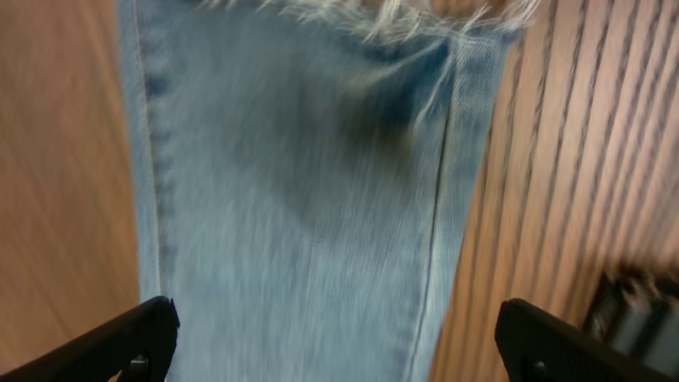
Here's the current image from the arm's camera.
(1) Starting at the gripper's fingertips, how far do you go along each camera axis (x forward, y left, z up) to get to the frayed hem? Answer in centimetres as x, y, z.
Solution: (1.3, -2.2, 8.8)
